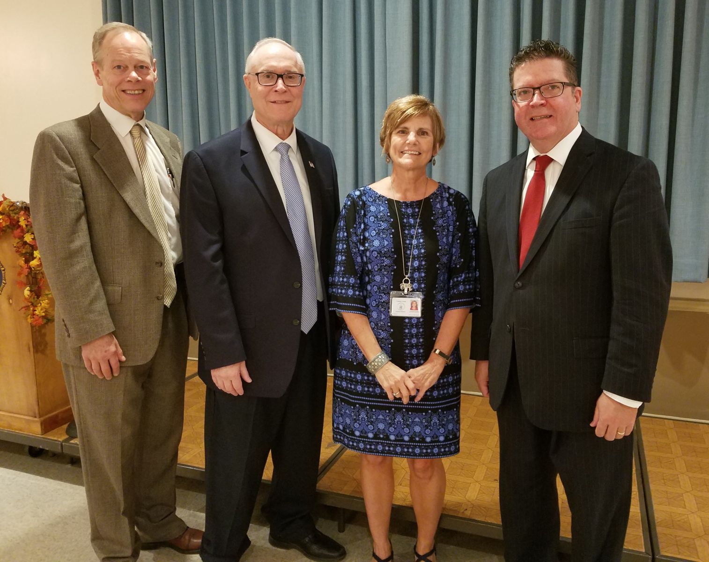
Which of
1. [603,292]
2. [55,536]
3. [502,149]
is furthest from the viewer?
[502,149]

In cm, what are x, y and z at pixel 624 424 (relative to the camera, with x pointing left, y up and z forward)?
(-72, -38, 157)

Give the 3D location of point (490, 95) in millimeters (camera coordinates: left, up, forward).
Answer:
(-681, 933, 2947)

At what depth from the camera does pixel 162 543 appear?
92.2 inches

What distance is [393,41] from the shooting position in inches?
120

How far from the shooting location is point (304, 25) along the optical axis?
3.31 m

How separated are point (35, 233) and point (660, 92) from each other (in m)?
2.63

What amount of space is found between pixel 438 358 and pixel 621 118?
1.71 meters

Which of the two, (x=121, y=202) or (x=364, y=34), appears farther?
(x=364, y=34)

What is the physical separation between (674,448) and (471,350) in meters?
1.32

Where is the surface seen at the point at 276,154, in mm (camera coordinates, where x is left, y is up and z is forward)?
(266, 433, 2014)

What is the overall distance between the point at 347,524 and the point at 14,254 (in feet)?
6.68

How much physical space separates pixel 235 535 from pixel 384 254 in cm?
116

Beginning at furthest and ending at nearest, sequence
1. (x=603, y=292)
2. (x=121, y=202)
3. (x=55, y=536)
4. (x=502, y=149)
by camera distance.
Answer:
(x=502, y=149) → (x=55, y=536) → (x=121, y=202) → (x=603, y=292)

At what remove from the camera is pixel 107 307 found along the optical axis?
1926mm

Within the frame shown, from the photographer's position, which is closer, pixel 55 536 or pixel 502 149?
pixel 55 536

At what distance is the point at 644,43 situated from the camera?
264 cm

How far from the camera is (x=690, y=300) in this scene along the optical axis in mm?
2885

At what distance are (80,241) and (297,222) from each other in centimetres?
69

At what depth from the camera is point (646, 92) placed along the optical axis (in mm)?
2688

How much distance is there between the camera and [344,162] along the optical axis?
129 inches

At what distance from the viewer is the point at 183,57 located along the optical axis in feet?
11.8

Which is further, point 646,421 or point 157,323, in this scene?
point 646,421
